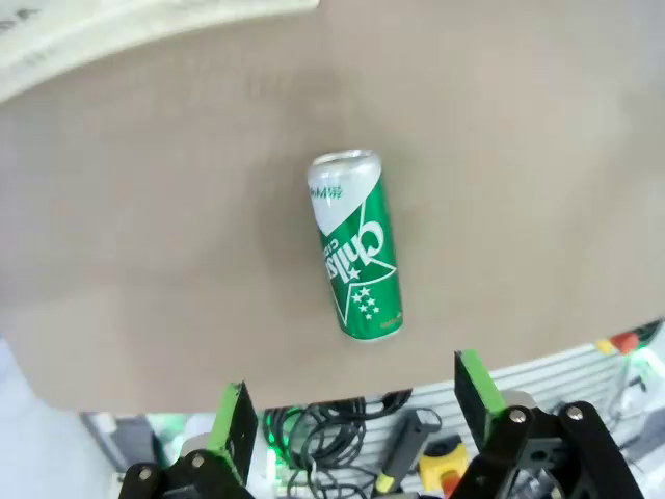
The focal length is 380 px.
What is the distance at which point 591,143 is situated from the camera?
0.280m

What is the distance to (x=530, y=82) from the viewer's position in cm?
25.2

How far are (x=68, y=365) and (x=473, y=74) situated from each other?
0.429 meters

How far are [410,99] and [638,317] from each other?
0.438 metres

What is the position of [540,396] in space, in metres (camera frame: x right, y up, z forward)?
(0.360, -0.232, 0.532)

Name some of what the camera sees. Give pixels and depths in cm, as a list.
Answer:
- green can (353, 248): 24.2 cm

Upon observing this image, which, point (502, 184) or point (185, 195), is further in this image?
point (502, 184)

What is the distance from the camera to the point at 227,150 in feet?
0.797

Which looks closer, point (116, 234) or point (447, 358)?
point (116, 234)

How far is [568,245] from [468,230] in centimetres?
12.5

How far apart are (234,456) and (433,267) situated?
9.18 inches

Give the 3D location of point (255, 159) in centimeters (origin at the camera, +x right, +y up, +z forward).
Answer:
(-4.9, 6.7, 24.9)

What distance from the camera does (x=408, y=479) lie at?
54.8 cm

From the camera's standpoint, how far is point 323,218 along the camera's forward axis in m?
0.241

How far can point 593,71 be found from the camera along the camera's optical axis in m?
0.252

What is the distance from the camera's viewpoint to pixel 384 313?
0.864ft

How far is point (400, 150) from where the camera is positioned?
0.261 metres

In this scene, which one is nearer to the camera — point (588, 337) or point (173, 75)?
point (173, 75)
